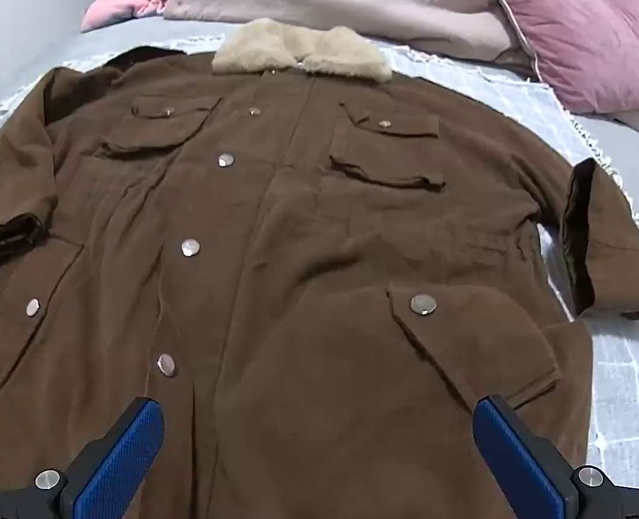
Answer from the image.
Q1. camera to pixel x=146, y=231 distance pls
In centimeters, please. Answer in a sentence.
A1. Pixel x=146, y=231 is at a depth of 28.1 centimeters.

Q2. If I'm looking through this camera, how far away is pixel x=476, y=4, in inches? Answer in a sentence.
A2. Relative to the camera, pixel x=476, y=4 sits at a depth of 24.3 inches.

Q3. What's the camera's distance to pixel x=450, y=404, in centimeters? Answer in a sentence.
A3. Along the camera's viewing axis, pixel x=450, y=404 is 19.2 centimeters out.

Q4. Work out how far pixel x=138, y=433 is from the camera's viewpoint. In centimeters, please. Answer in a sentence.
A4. Relative to the camera, pixel x=138, y=433 sits at a depth of 8.7 centimeters.

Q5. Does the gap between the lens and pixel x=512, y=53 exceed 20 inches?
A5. yes

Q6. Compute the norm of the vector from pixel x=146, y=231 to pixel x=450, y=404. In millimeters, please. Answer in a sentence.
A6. Between pixel x=146, y=231 and pixel x=450, y=404, the distance is 260 millimeters.

